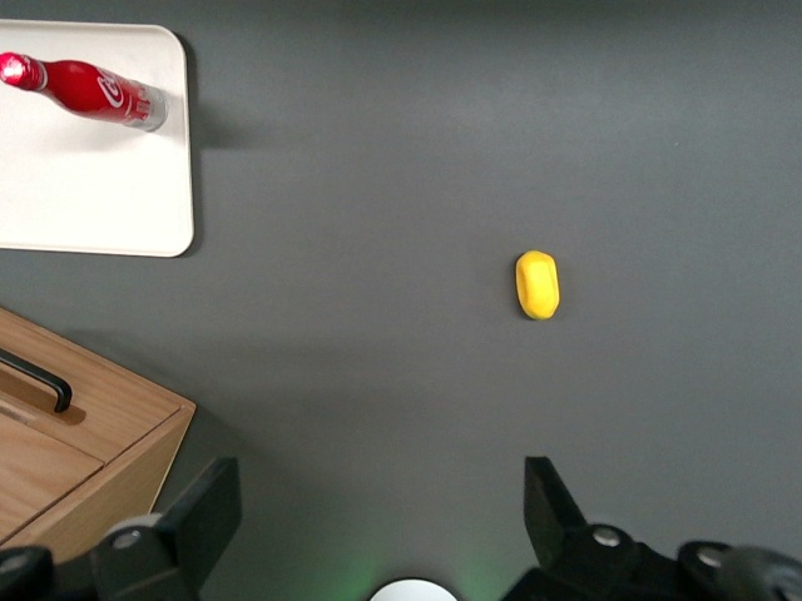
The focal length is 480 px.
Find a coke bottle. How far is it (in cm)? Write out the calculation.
Pixel: (88, 90)
Opposite edges: (73, 113), (90, 64)
Size in pixels = √((90 - 73)² + (113 - 64)²) = 52 px
Physical size ≈ 5.0 cm
Depth = focal length · physical size / size in pixels = 480 · 5.0 / 52 = 46.2 cm
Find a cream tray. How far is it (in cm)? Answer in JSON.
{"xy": [88, 189], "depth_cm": 59.5}
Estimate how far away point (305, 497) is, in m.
0.67
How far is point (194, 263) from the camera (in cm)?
60.8
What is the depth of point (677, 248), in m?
0.57
